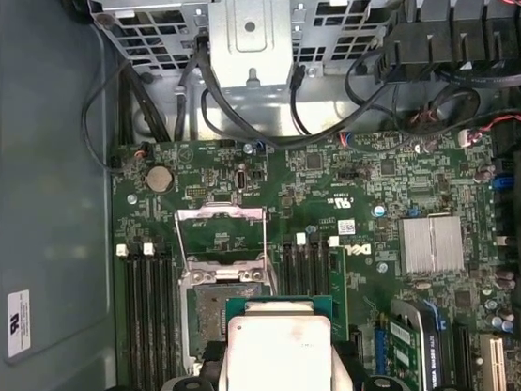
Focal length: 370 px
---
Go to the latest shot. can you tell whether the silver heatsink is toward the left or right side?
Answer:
right
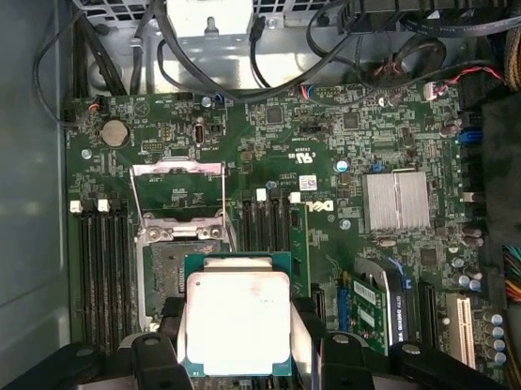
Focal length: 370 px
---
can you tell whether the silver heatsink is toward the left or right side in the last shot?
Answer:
right
